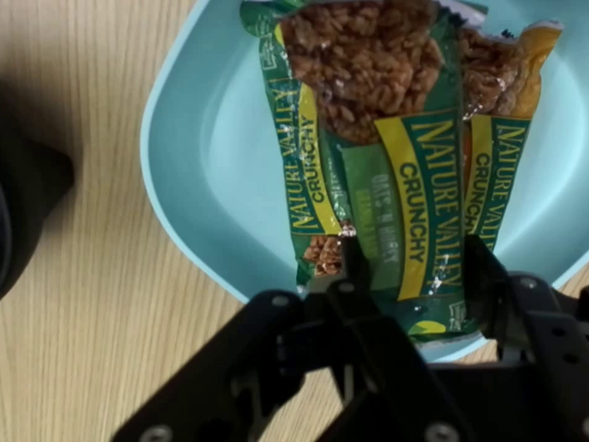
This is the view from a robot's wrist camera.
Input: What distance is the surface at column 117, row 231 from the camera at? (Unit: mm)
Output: Somewhere near 249 mm.
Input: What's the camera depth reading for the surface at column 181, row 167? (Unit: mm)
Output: The depth is 212 mm.
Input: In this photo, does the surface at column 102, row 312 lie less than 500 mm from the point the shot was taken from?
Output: yep
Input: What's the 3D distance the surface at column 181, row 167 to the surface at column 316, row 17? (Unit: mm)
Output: approx 108 mm
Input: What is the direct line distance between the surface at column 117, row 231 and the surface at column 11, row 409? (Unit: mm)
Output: I get 167 mm.
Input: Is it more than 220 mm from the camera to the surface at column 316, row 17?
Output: nope
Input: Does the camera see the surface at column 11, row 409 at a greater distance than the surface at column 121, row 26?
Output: yep
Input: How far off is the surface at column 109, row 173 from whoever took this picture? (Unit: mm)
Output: The surface at column 109, row 173 sits about 236 mm away.
